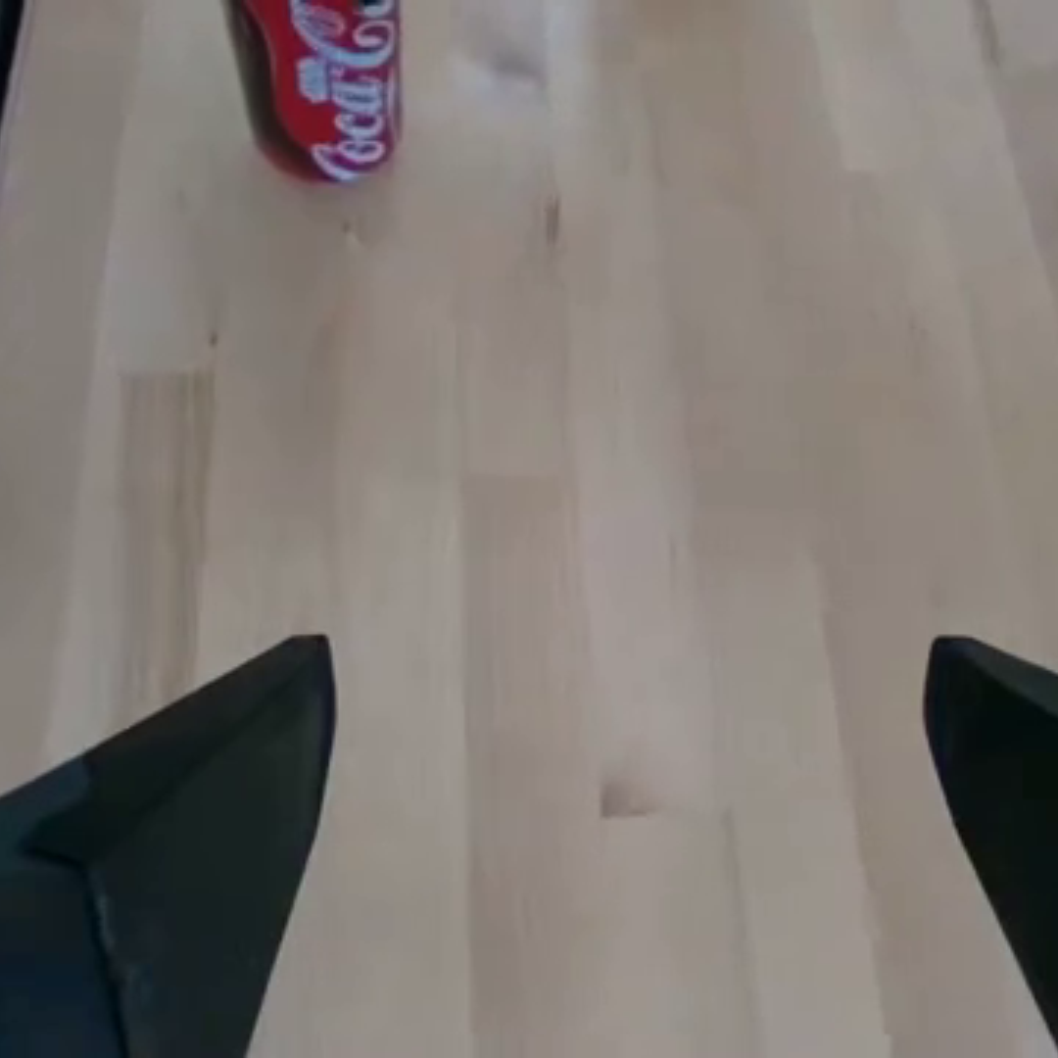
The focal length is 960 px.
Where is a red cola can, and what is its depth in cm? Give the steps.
Position in the image: (321, 45)
Opposite edges: (245, 91), (398, 91)
Apparent size = 398 - 245 = 153 px
True size ≈ 5.7 cm
Distance from the camera = focal length × true size / apparent size = 960 × 5.7 / 153 = 35.8 cm
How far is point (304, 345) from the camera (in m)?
0.384
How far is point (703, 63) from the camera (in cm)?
47.3
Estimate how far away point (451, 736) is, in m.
0.338
